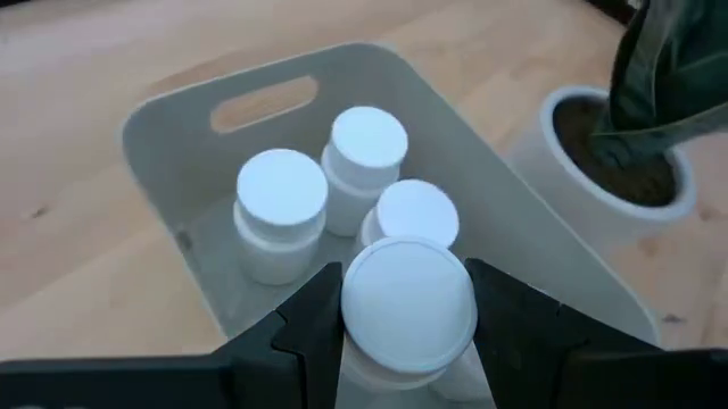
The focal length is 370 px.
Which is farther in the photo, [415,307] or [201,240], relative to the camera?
[201,240]

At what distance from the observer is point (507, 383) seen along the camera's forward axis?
0.078m

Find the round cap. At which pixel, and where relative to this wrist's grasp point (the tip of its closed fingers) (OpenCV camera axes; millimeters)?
(411, 298), offset (1, 4, -13)

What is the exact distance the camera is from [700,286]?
264mm

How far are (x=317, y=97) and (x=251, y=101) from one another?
0.084m

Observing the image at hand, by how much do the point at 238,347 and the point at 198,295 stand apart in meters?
0.144

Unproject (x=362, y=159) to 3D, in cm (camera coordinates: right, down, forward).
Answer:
(-0.2, -2.2, 16.3)

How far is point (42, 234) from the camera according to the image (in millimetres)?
185

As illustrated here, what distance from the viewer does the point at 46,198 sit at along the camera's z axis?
0.194 m

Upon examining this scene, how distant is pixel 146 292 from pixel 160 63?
0.169m

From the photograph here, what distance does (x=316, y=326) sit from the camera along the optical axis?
6.9cm

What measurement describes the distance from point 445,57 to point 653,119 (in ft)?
0.674

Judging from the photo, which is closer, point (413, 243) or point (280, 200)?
point (413, 243)

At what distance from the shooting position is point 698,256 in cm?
28.0

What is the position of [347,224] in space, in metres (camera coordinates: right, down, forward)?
(-0.011, 0.009, 0.209)

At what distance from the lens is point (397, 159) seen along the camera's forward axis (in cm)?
16.7

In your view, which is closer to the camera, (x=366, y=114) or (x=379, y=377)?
(x=379, y=377)

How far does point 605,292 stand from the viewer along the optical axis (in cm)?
15.1
